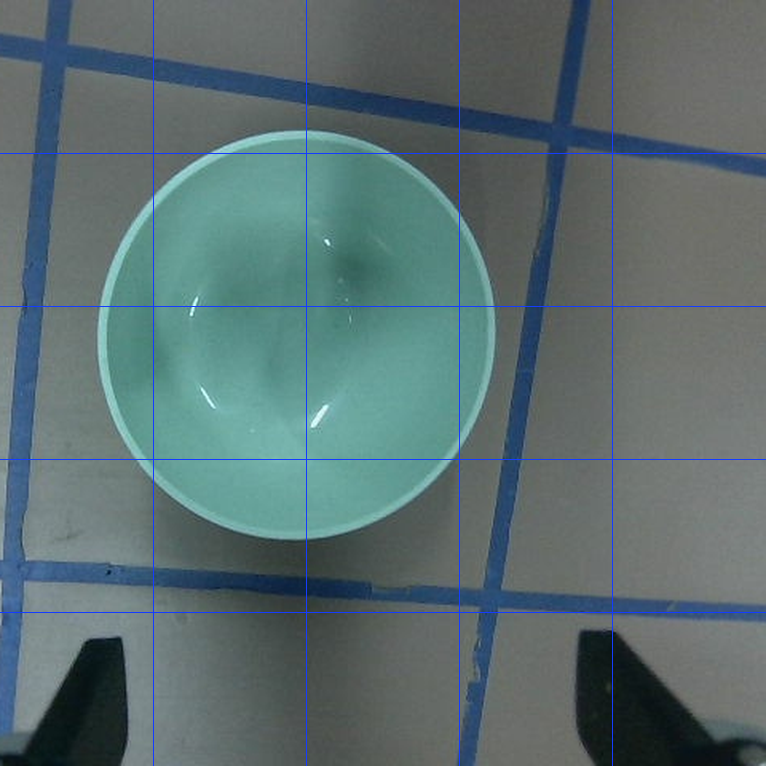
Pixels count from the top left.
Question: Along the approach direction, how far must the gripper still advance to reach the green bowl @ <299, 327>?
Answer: approximately 0.195 m

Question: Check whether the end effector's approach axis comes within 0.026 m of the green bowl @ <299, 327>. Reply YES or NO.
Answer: NO

